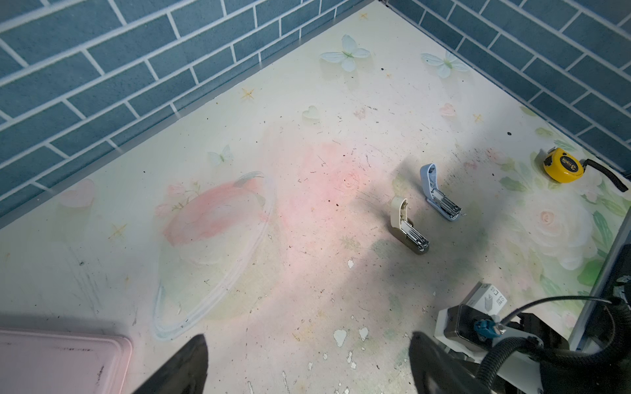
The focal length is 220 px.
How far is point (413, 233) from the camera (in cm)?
35.9
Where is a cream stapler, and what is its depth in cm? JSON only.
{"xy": [408, 227], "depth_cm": 36.3}
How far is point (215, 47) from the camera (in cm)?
41.8
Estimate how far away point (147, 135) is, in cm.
41.6
